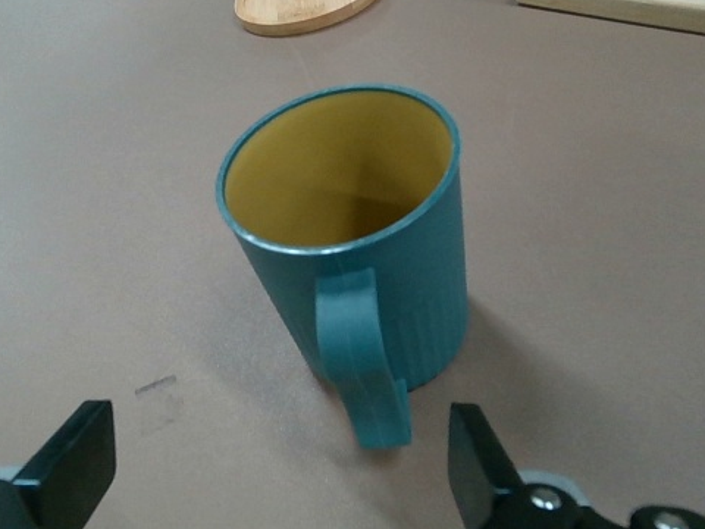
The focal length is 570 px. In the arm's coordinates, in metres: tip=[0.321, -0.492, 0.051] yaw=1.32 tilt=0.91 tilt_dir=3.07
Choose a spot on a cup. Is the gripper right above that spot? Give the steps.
Cup: at (350, 253)
Spot straight below the gripper: (329, 508)
Error right in the picture ≈ 0.029 m
Error up in the picture ≈ 0.035 m
Picture right, in the arm's axes = (cos(yaw), sin(yaw)) = (cos(1.32), sin(1.32)) = (0.248, 0.969)
Picture up, in the arm's axes = (-sin(yaw), cos(yaw)) = (-0.969, 0.248)
Move = error right * picture right + error up * picture up = 0.029 * (0.248, 0.969) + 0.035 * (-0.969, 0.248) = (-0.027, 0.037) m
Target = tip + move = (0.321, -0.492) + (-0.027, 0.037) = (0.294, -0.455) m
Length of the move = sqrt((-0.027)^2 + 0.037^2) = 0.046 m
Lined up (within 0.02 m)? 0.046 >= 0.02, so no
